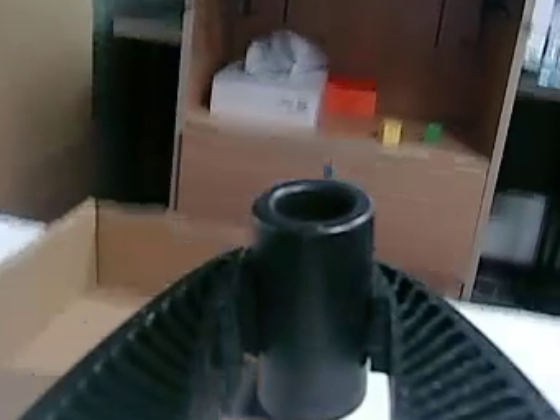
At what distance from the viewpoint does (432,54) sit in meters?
1.59

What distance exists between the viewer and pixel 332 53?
5.389 ft

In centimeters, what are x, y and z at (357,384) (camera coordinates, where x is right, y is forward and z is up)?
(1.4, 13.7, -3.2)

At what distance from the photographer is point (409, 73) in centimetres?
161.5

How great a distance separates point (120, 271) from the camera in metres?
0.47

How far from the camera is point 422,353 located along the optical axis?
0.11m

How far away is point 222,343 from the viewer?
0.12 meters

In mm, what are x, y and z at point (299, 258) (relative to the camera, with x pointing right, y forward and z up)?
(3, 121, -8)

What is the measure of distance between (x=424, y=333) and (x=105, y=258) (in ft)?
1.26

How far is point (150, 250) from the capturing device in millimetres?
459

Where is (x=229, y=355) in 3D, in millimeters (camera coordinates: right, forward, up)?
(-8, 120, -23)

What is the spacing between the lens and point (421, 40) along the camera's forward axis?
158.8cm

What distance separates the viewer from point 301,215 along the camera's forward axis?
0.14 meters
